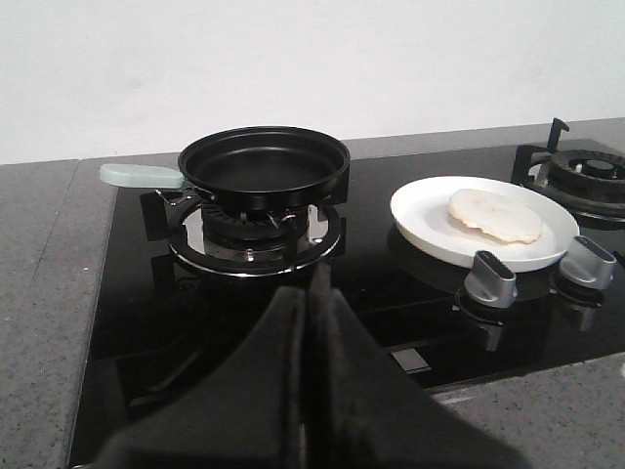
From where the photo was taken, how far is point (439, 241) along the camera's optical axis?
0.49 m

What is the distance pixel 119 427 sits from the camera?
293mm

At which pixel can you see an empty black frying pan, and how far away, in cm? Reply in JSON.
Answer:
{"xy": [265, 167], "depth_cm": 50.7}

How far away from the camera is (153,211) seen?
447 mm

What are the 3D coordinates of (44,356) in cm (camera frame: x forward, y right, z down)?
(34.9, -19.4, 10.3)

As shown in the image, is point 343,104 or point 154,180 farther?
point 343,104

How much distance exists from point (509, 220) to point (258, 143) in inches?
11.02

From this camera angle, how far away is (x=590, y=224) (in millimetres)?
532

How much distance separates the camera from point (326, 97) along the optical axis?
753mm

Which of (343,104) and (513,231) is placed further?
(343,104)

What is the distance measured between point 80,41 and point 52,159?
17.2 centimetres

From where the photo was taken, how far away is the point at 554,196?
57.7 cm

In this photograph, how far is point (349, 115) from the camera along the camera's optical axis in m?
0.78

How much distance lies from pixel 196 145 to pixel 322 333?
1.403ft

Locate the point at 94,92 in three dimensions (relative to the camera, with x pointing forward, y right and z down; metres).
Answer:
(0.655, -0.297, -0.163)

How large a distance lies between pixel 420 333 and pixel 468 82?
0.57 metres

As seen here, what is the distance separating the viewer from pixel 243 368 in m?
0.07

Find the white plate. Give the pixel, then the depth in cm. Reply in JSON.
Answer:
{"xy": [421, 210], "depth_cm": 54.3}

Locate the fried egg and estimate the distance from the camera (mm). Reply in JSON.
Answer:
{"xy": [493, 216], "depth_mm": 502}

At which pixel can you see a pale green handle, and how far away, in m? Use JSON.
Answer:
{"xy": [137, 175], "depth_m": 0.378}

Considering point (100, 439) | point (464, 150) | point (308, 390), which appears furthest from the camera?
point (464, 150)
